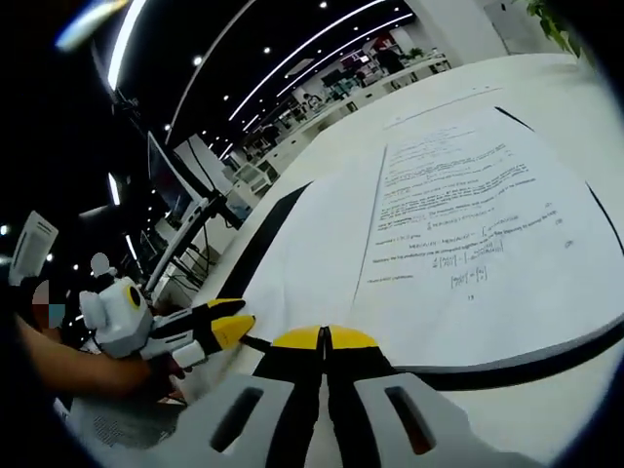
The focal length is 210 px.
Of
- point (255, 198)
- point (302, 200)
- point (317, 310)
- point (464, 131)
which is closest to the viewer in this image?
point (317, 310)

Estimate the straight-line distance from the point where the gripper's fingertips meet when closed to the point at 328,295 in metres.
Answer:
0.029

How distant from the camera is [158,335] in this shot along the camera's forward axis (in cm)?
16.2

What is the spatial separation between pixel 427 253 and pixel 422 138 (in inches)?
7.24

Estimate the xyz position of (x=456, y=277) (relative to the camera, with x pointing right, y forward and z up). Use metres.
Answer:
(0.071, 0.089, -0.020)

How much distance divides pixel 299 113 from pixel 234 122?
1.882 meters

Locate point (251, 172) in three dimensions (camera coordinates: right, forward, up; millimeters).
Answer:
(-1113, 3061, 1078)

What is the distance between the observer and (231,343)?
6.61 inches

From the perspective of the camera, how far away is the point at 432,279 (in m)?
0.100

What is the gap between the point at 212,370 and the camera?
0.182 metres

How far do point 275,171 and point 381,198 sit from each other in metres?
3.245

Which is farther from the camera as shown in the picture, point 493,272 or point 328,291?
point 328,291

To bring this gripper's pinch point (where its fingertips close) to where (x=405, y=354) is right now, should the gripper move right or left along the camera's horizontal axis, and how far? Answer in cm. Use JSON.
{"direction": "right", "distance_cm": 3.6}

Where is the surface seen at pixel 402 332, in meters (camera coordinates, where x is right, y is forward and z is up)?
(0.041, 0.090, -0.047)

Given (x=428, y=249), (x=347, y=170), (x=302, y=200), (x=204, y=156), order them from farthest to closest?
1. (x=204, y=156)
2. (x=302, y=200)
3. (x=347, y=170)
4. (x=428, y=249)

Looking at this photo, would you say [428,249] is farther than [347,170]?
No

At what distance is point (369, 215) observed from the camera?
0.183 meters

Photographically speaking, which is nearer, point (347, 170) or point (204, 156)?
point (347, 170)

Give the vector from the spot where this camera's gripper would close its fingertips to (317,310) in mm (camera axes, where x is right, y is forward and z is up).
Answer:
(-6, 17, 10)

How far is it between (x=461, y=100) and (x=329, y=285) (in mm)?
400

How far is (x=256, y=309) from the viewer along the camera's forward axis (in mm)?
204

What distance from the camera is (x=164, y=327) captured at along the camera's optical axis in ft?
0.566

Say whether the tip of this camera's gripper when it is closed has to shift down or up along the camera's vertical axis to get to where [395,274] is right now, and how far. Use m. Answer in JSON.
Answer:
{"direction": "up", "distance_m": 0.040}

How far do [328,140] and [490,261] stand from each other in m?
0.685

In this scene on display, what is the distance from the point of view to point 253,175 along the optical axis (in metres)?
3.095

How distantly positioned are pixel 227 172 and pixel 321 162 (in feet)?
12.368

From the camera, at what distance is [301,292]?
17.1 cm
